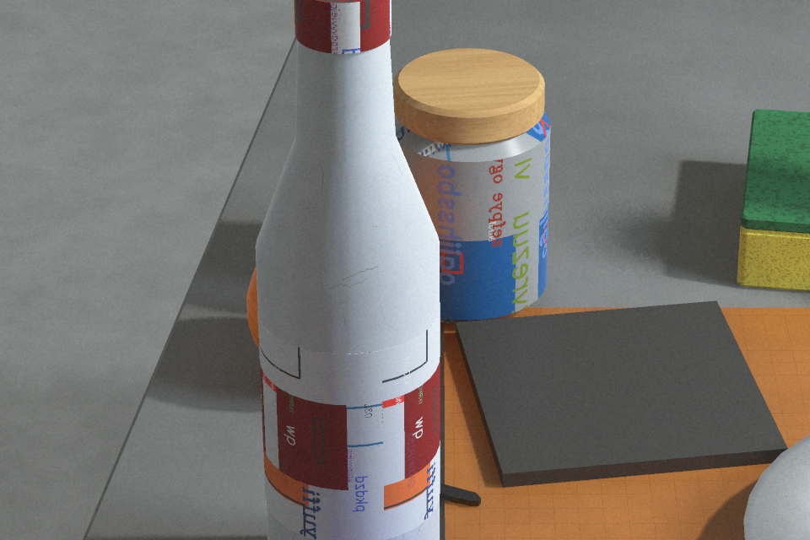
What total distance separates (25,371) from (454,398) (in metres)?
1.652

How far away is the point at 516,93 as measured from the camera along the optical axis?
3.395 ft

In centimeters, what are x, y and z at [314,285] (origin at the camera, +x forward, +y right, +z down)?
(83.2, -2.9, 0.5)

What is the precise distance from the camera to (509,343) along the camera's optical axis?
3.440 feet

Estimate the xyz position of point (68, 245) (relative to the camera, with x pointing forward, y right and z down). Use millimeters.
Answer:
(2847, -364, -27)

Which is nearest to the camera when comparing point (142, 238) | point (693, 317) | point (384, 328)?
point (384, 328)

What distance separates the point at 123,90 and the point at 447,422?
2203 millimetres

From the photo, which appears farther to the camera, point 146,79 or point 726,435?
point 146,79

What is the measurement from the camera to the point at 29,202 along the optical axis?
2.929 metres

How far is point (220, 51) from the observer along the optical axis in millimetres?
3261

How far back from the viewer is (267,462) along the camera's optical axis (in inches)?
34.91

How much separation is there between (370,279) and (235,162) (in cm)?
218.9

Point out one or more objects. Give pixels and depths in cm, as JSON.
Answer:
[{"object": "tile", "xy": [616, 394], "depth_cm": 101.6}]

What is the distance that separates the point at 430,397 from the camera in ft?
2.855

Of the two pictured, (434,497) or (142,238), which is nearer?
(434,497)

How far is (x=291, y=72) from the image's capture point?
127.9 centimetres

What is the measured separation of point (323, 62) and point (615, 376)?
10.45 inches

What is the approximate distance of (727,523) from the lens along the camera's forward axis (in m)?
0.953
